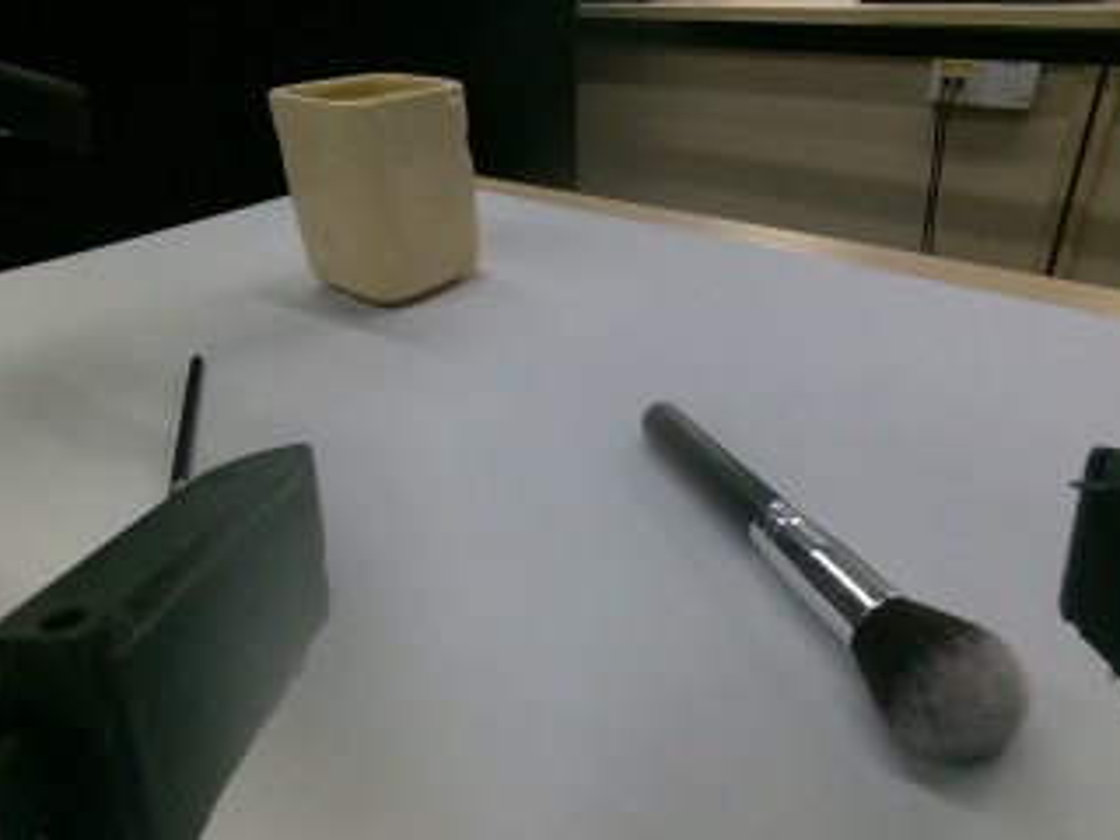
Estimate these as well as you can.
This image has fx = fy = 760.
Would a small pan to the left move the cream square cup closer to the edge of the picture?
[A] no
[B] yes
A
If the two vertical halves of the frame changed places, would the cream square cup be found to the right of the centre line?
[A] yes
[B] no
A
